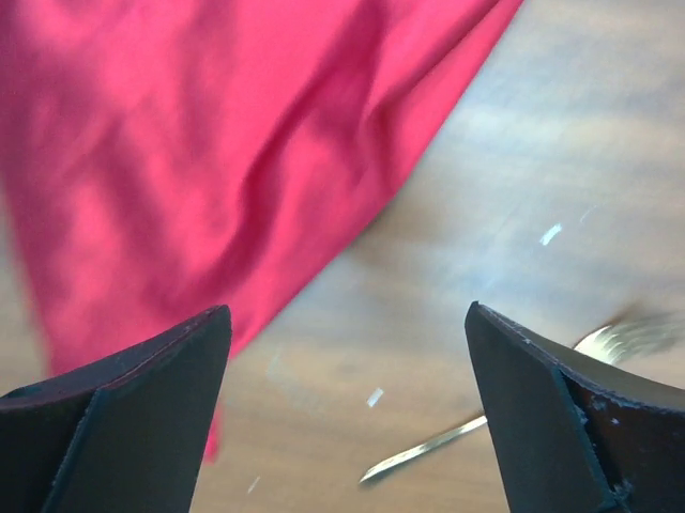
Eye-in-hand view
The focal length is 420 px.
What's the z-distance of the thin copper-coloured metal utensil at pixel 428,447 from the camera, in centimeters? 27.1 cm
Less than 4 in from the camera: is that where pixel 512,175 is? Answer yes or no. No
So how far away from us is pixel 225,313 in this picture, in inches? 5.7 in
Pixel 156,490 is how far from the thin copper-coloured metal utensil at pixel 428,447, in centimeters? 21.2 cm
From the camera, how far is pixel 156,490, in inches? 3.7 in
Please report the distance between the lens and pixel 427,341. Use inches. 9.8 in
